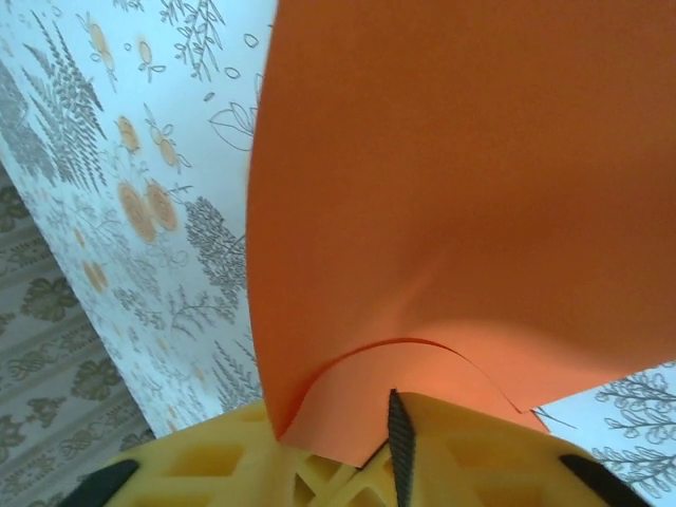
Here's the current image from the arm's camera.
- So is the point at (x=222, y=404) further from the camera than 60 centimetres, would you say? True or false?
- False.
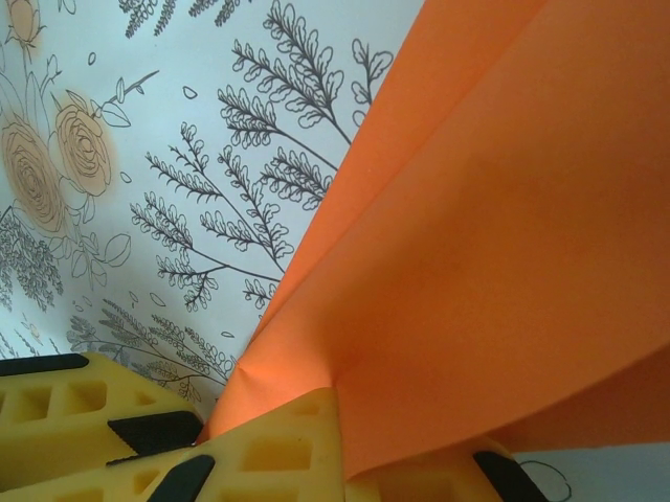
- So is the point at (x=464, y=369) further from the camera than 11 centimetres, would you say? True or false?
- False.
